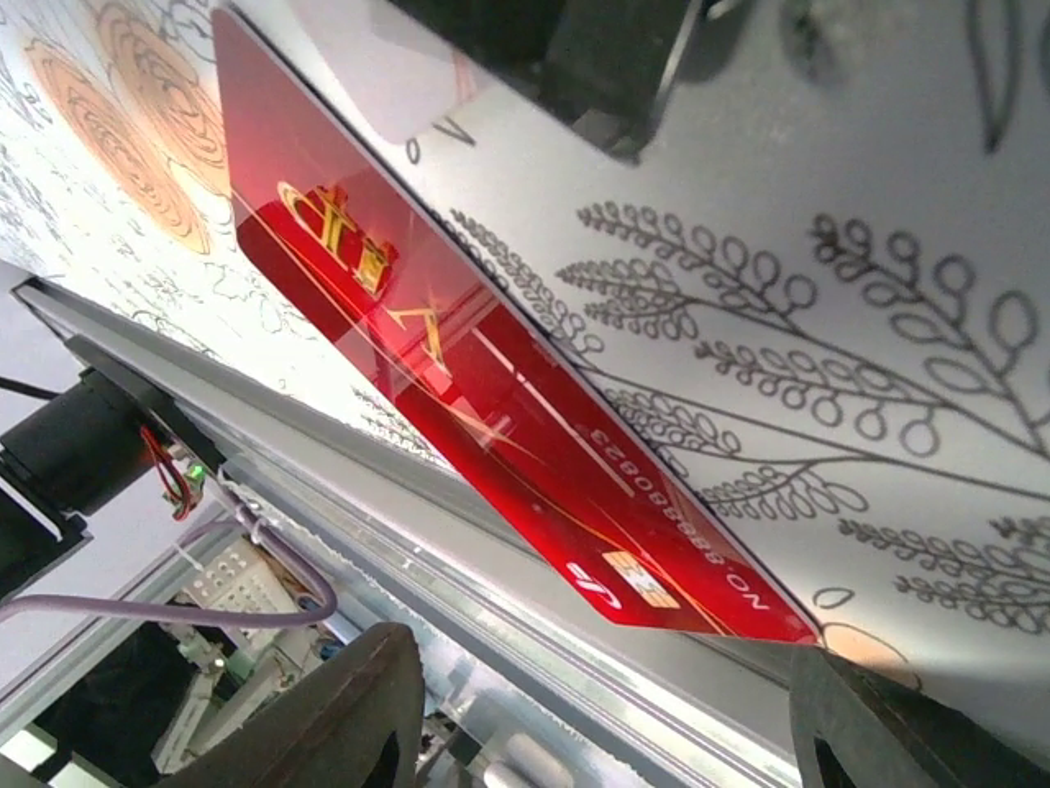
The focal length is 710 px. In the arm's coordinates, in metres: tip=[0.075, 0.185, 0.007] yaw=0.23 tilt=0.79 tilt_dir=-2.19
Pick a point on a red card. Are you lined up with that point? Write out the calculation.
Red card: at (343, 242)
Where the gripper would land if lowered straight down: (649, 604)
Gap right in the image ≈ -0.043 m
Gap up in the image ≈ 0.044 m
Image right, in the arm's axes = (cos(yaw), sin(yaw)) = (cos(0.23), sin(0.23)) = (0.974, 0.228)
Image up, in the arm's axes = (-sin(yaw), cos(yaw)) = (-0.228, 0.974)
Move = gap right × image right + gap up × image up = -0.043 × (0.974, 0.228) + 0.044 × (-0.228, 0.974) = (-0.052, 0.033) m
Goal = tip + move = (0.075, 0.185) + (-0.052, 0.033) = (0.023, 0.218) m
Distance to move = √((-0.052)² + 0.033²) = 0.062 m
Lined up (within 0.02 m)? 0.062 ≥ 0.02, so no
